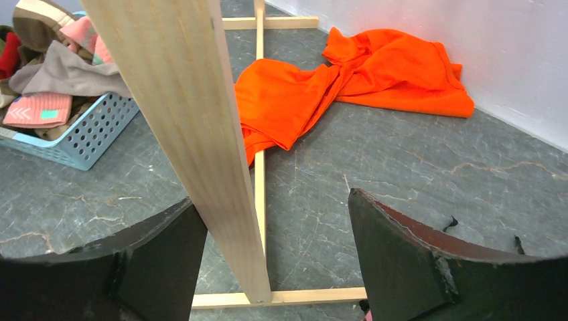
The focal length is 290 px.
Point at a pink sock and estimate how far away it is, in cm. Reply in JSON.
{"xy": [40, 110], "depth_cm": 41.2}
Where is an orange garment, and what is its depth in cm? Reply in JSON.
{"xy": [391, 71], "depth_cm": 54.1}
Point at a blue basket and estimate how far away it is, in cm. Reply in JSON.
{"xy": [78, 148], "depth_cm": 41.7}
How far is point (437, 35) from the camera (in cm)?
54.2
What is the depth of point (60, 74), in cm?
41.3
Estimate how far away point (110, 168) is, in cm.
45.7
